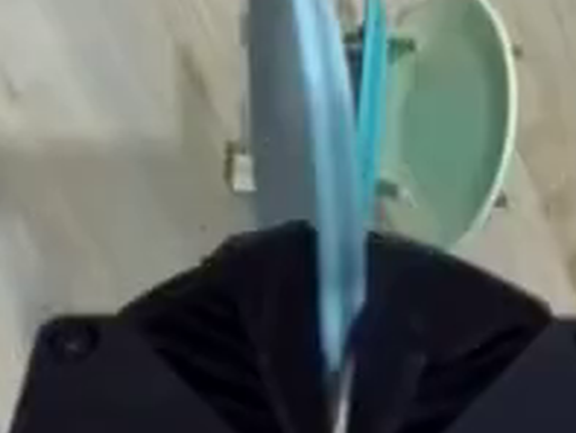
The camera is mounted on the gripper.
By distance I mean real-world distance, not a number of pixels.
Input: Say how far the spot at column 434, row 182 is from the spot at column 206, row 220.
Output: 11.5 cm.
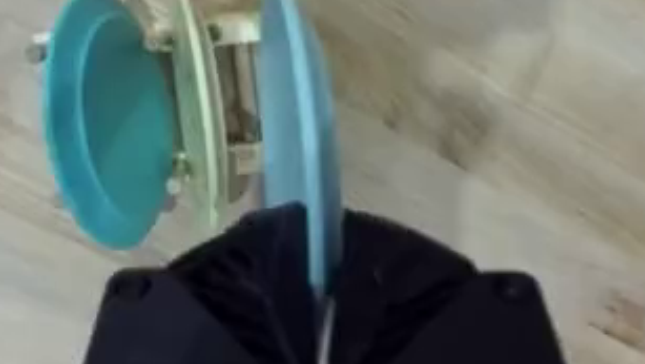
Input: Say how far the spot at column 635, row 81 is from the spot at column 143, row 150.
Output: 27.5 cm.
